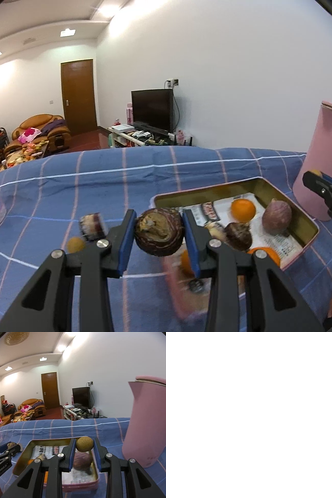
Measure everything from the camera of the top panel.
Say the depth of the small tan fruit near (75, 244). A rough figure will do. Spell it out. One hundred forty-five millimetres
Which is further into the scene, the purple fruit near (276, 217) or pixel (78, 121)? Pixel (78, 121)
Estimate how far from the lens the blue checked cloth near (87, 184) is. A rough figure will do. Spell it out. Two hundred forty-eight millimetres
